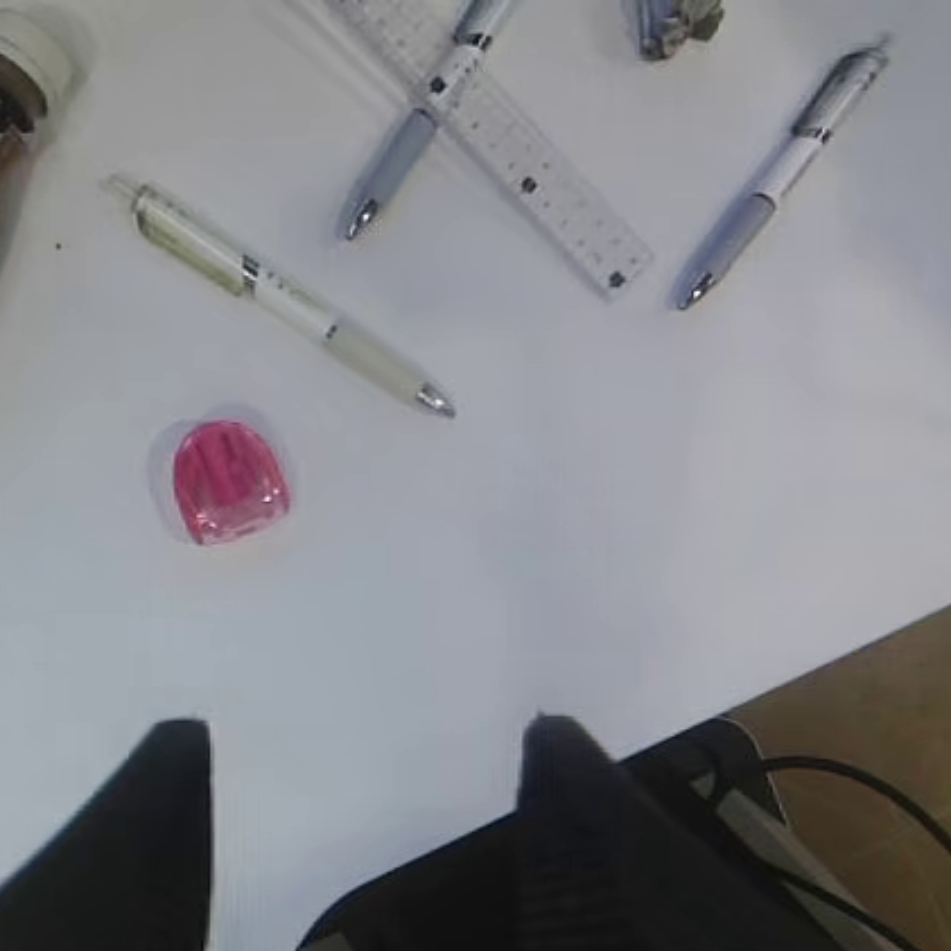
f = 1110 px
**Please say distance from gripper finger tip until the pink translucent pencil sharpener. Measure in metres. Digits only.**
0.269

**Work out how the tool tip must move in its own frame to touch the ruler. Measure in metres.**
right: 0.070 / up: 0.035 / forward: 0.343

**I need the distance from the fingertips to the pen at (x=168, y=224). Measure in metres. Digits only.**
0.315

